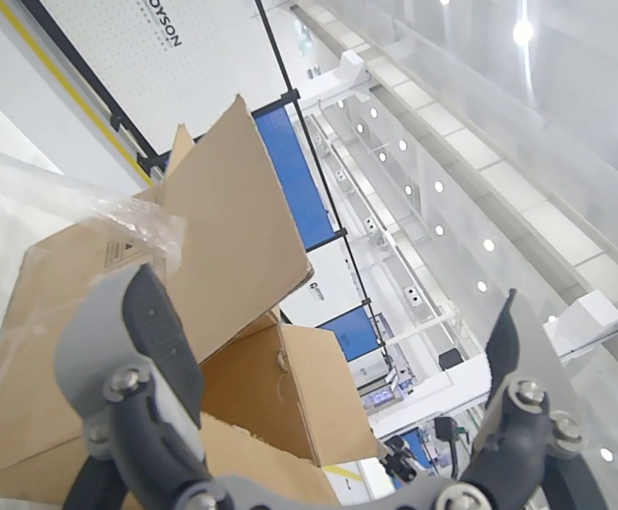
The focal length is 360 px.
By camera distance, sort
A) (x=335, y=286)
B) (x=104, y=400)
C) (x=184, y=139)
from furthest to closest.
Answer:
(x=335, y=286) > (x=184, y=139) > (x=104, y=400)

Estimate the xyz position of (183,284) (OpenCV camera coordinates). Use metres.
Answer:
(-0.087, 0.021, 0.251)

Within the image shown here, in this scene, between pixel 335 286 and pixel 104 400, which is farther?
pixel 335 286

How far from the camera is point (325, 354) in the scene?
59.8cm

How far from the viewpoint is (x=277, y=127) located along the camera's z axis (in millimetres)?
2631

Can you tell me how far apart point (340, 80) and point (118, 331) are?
7.425 meters

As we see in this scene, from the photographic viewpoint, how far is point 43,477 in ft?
0.765

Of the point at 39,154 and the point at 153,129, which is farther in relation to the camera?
the point at 153,129

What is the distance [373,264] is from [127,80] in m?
5.674

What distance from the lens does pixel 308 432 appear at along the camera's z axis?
0.466 m

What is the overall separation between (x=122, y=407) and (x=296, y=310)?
4.297 metres

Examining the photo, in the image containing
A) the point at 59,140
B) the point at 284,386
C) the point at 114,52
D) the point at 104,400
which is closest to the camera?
the point at 104,400

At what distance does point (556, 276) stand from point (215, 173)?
5.713 meters

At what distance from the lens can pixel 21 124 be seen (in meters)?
1.500

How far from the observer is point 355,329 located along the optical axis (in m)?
4.841

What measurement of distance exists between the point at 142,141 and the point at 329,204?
1605 mm

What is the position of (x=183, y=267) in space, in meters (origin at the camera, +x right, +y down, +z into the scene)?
(-0.091, 0.009, 0.260)

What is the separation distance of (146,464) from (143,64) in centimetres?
257.8

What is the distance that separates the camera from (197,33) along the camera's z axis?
2.111 meters

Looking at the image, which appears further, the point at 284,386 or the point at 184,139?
the point at 284,386

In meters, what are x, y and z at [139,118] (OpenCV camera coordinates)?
(-1.104, -0.886, 2.378)

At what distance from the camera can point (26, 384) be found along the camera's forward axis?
25.4 centimetres

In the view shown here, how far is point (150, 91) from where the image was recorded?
2.274 m
